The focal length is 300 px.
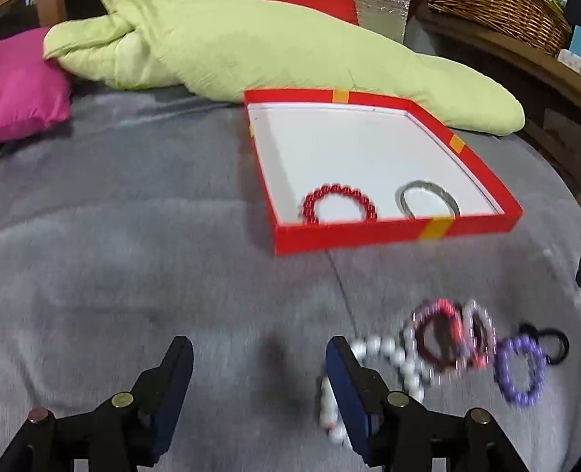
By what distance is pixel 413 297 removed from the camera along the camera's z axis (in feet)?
0.637

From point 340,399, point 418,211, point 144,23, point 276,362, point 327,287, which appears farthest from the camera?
point 144,23

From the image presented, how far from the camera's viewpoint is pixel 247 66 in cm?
35.1

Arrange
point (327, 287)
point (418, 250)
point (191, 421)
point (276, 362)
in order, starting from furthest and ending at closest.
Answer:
point (418, 250) → point (327, 287) → point (276, 362) → point (191, 421)

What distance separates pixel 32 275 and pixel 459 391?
1.081ft

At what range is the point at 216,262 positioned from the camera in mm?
201

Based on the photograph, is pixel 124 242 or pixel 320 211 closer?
pixel 124 242

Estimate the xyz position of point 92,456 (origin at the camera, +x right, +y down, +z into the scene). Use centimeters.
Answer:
(-4.5, 5.0, 4.2)

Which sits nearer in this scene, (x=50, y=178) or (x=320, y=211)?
(x=320, y=211)

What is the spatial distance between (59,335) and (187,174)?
0.614ft

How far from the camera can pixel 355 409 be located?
0.077 m

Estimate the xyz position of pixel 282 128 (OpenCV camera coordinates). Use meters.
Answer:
(-0.008, -0.129, 0.340)

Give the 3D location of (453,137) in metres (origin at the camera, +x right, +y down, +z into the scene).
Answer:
(0.219, -0.135, 0.339)

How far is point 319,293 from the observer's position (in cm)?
19.2

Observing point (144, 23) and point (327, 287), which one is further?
point (144, 23)

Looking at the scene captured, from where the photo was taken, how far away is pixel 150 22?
0.293 meters

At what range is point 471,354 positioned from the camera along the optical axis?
6.01 inches

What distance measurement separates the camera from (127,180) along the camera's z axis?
0.263m

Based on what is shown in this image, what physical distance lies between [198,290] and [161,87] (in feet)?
1.182

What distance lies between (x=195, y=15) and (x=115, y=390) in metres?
0.431

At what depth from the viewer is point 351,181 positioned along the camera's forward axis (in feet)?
0.901

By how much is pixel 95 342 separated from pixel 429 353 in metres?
0.212

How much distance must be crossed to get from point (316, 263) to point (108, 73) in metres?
0.396
